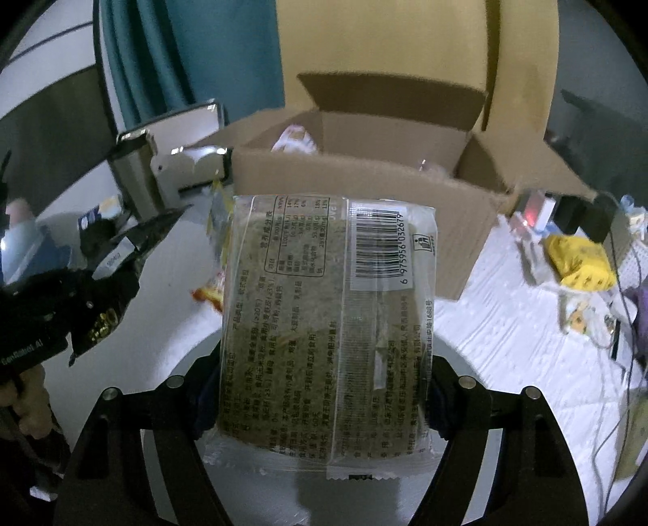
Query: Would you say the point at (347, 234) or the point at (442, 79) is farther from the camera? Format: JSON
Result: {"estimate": "point at (442, 79)"}
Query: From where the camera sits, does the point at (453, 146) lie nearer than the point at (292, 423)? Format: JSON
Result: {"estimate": false}
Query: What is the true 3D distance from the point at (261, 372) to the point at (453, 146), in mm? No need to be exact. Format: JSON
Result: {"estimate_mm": 417}
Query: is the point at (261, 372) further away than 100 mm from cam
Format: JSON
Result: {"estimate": false}
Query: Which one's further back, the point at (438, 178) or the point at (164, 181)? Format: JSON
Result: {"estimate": "point at (164, 181)"}
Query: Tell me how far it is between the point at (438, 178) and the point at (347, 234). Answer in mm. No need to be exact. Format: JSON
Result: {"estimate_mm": 129}
